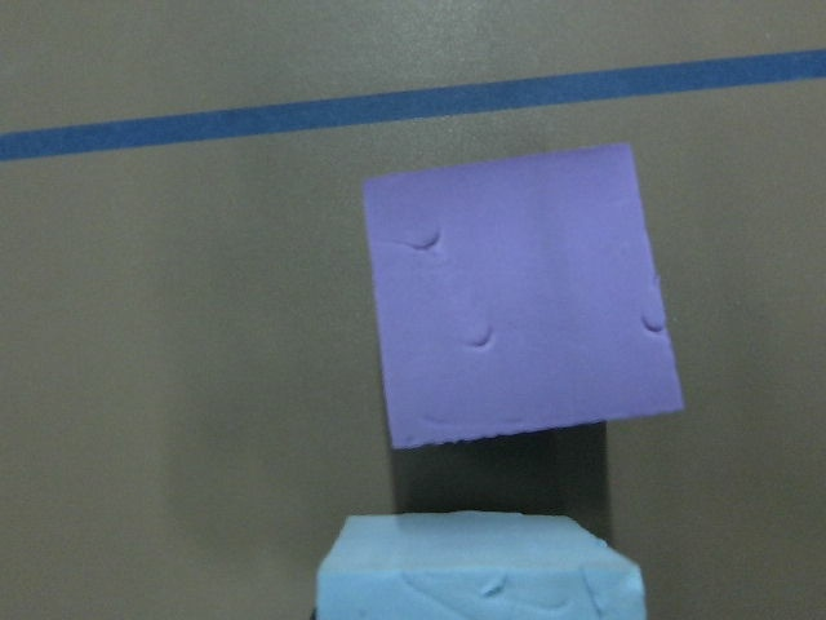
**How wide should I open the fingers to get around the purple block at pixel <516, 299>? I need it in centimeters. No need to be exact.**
6cm

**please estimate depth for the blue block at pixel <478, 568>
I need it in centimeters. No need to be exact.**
12cm

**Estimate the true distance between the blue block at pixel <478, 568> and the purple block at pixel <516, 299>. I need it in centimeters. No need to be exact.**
6cm

